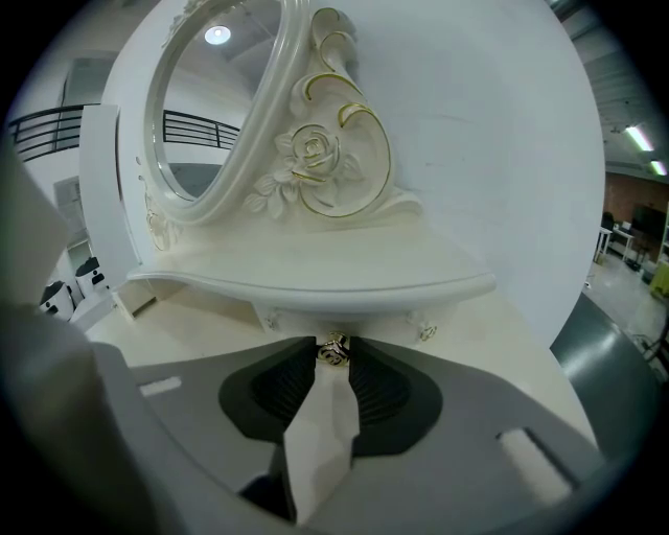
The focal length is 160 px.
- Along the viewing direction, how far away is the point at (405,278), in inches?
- Around 3.1 inches.
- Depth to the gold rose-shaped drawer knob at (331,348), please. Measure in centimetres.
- Looks like 10.3 centimetres.
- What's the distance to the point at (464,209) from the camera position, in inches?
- It's 6.4 inches away.
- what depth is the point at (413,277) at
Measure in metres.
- Approximately 0.079 metres.
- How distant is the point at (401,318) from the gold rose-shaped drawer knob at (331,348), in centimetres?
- 5.4 centimetres
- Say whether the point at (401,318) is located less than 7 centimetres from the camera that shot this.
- Nope.
